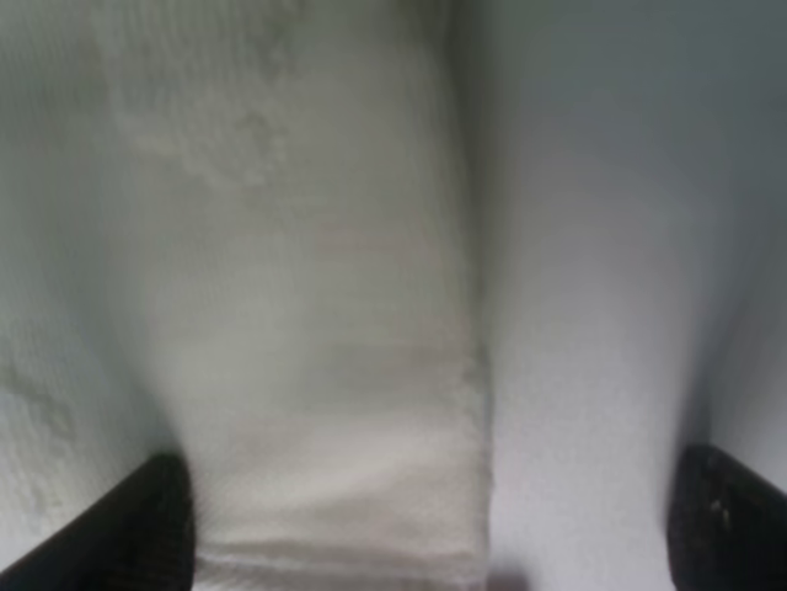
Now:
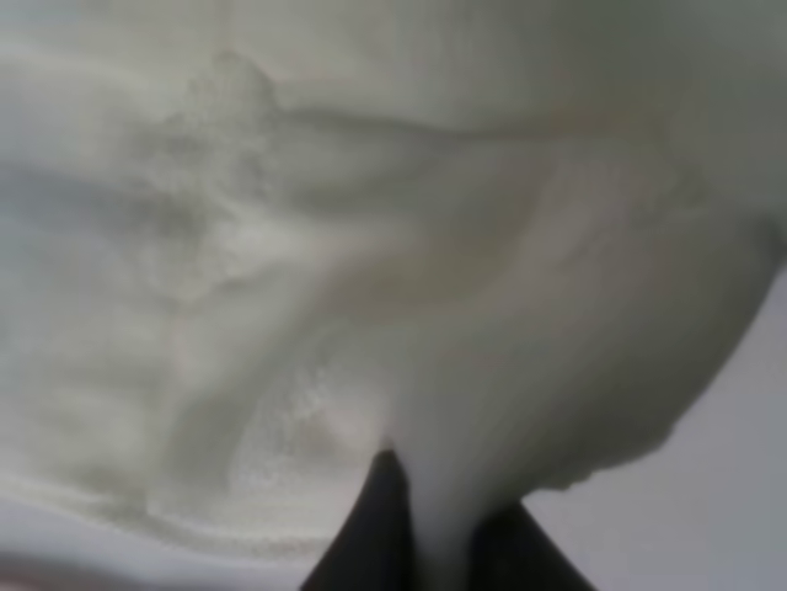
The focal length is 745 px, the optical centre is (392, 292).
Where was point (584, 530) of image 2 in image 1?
[448, 431]
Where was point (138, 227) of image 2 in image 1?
out of view
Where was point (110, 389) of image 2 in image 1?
out of view
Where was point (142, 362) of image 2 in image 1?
out of view
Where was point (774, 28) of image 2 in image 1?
out of view
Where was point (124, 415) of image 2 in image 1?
out of view
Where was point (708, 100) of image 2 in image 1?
out of view
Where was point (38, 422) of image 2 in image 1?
out of view
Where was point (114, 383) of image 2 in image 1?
out of view
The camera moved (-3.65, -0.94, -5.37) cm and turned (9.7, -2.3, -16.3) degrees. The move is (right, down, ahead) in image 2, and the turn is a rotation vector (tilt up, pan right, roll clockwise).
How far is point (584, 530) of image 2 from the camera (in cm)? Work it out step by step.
In image 1: (448, 431)
Lens distortion: small
Without the rotation = (448, 431) rotated by (-9.7, 2.3, 16.3) degrees = (419, 581)
Shift in x = 419 - 584 = -165 px
Pixels from centre = 419 - 392 = 27 px
Depth = (focal length · move right - pixels from centre · move ahead) / shift = (745 · (-3.65) - 27 · (-5.37)) / (-165) = (-2719.25 - (-144.99)) / (-165) = -2574.26 / (-165) = 15.6 cm
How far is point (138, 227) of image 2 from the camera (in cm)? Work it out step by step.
In image 1: out of view, so can't triangulate
Estimated depth ≈ 16.3 cm
